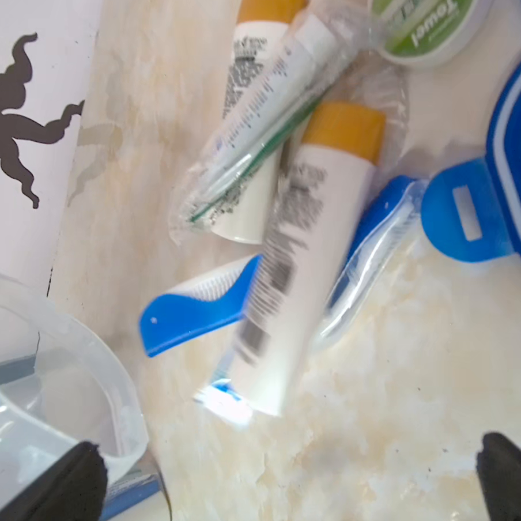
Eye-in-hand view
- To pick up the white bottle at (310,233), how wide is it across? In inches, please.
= 1.5
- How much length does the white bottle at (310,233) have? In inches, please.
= 5.1
